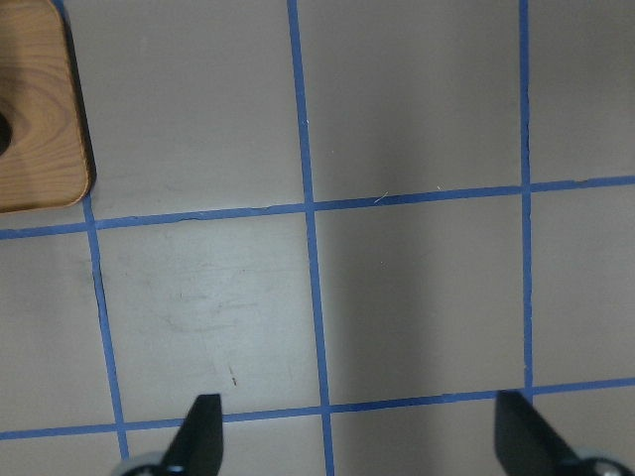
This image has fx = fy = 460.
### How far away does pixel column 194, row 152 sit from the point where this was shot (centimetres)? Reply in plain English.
About 49.6 cm.

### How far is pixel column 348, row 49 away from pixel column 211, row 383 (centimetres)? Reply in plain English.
Somewhere around 40.3 cm.

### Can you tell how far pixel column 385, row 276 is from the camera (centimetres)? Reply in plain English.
I'd estimate 51.9 cm.

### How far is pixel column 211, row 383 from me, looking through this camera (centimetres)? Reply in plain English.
Close to 53.2 cm.

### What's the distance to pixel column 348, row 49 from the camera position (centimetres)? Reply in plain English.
I'd estimate 48.4 cm.

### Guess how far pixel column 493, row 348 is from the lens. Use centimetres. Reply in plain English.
Somewhere near 53.3 cm.

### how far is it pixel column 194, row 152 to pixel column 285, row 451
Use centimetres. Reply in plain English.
Straight line: 36.3 cm.

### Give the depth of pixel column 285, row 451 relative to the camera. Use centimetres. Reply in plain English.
About 54.5 cm from the camera.

